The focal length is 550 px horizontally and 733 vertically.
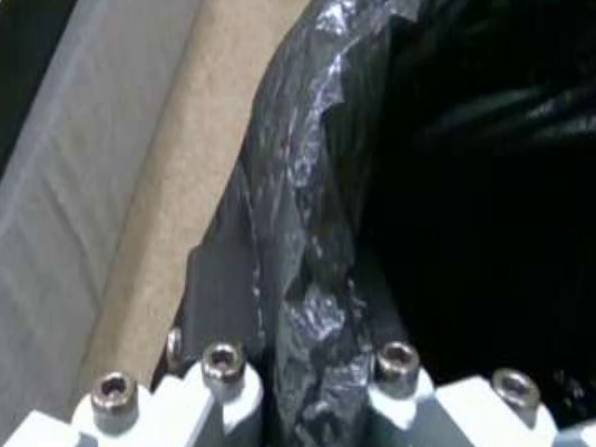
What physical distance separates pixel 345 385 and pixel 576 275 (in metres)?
0.137

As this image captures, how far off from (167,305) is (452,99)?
1.516 feet

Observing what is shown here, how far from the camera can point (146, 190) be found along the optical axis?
26.39 inches

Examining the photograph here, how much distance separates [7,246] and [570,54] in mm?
403

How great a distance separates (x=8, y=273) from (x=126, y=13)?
296 millimetres

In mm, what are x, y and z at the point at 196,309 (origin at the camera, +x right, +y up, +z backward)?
(-19, -12, -102)

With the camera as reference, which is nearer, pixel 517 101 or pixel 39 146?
pixel 517 101

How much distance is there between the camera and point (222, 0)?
85.4 cm

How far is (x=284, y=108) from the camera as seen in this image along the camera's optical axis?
0.365 ft

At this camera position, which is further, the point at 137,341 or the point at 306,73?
the point at 137,341

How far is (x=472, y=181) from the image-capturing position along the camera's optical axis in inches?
6.96

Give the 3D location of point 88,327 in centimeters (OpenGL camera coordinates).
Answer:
(-21.8, -8.1, -54.3)

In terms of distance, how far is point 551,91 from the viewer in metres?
0.167

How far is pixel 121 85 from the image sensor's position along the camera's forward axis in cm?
60.9

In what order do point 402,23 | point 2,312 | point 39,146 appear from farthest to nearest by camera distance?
point 39,146
point 2,312
point 402,23

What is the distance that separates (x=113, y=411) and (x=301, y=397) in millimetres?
31

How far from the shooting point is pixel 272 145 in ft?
0.366

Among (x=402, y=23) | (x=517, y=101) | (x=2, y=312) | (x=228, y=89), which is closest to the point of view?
(x=402, y=23)

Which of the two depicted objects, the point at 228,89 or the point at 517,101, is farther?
the point at 228,89

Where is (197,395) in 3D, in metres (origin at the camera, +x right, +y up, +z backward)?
(-0.016, -0.020, -0.085)

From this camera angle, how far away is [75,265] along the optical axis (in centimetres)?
51.5

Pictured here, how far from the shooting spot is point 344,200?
0.350ft

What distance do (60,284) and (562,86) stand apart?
44.5 cm
